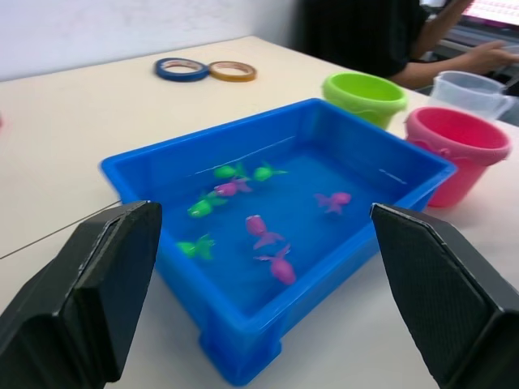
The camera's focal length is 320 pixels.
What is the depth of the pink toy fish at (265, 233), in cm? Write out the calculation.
Actual size: about 2.9 cm
Endpoints: (259, 216), (269, 244)
Size in pixels = sqrt((269 - 259)^2 + (244 - 216)^2) = 30 px
Distance from the camera = focal length * actual size / size in pixels = 320 * 2.9 / 30 = 30.9 cm
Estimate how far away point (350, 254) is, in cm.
21.5
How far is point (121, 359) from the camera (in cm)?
6.7
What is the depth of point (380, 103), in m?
0.424
